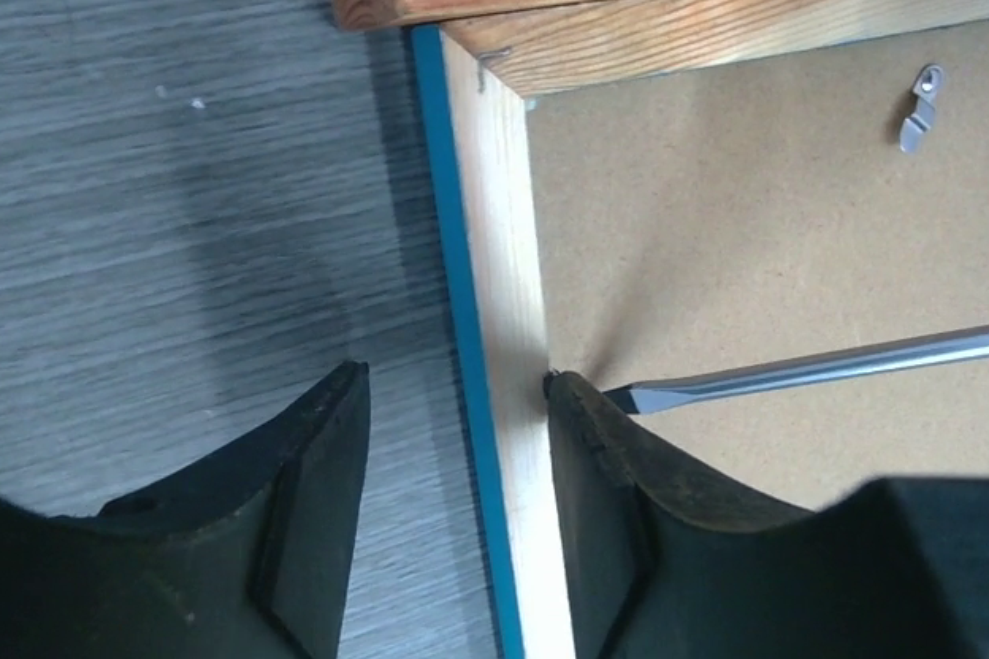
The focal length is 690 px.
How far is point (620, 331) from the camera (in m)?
0.165
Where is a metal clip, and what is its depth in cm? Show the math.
Location: (918, 124)
Opposite edges: (909, 152), (935, 64)
Apparent size = √((935 − 909)² + (152 − 64)²) = 92 px
Real size ≈ 2.2 cm
Depth = focal length × real size / apparent size = 690 × 2.2 / 92 = 16.5 cm
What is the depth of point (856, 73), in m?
0.163
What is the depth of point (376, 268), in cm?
14.9
